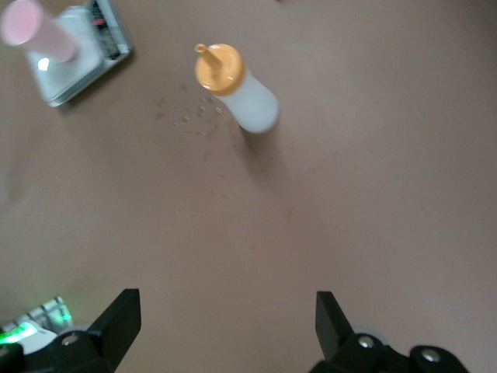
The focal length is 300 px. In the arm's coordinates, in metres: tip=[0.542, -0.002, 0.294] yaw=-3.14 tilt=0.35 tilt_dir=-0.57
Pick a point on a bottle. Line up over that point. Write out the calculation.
Bottle: at (221, 71)
Spot straight below the gripper: (301, 241)
Error right in the picture ≈ -0.060 m
Error up in the picture ≈ 0.197 m
Picture right, in the arm's axes = (cos(yaw), sin(yaw)) = (cos(-3.14), sin(-3.14)) = (-1.000, -0.002)
Picture up, in the arm's axes = (-sin(yaw), cos(yaw)) = (0.002, -1.000)
Move = error right × picture right + error up × picture up = -0.060 × (-1.000, -0.002) + 0.197 × (0.002, -1.000) = (0.060, -0.197) m
New position = tip + move = (0.542, -0.002) + (0.060, -0.197) = (0.602, -0.199) m
Distance to move = √(0.060² + (-0.197)²) = 0.206 m
Lined up already (within 0.02 m)? 0.206 ≥ 0.02, so no
